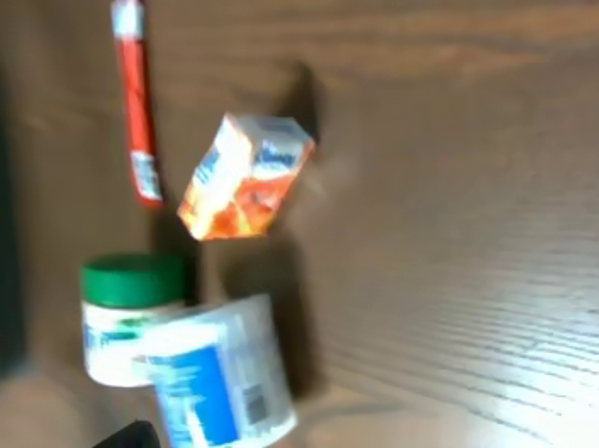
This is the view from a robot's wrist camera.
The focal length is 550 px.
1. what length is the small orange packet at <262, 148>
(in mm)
roughly 78mm
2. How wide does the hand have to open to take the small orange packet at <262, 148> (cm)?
roughly 5.2cm
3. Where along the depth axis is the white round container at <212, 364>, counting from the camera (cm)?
roughly 30.5cm
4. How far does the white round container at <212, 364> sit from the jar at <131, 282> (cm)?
roughly 10.7cm
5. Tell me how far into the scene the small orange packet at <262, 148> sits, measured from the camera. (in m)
roughly 0.284m
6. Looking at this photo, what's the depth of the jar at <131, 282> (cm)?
roughly 36.8cm
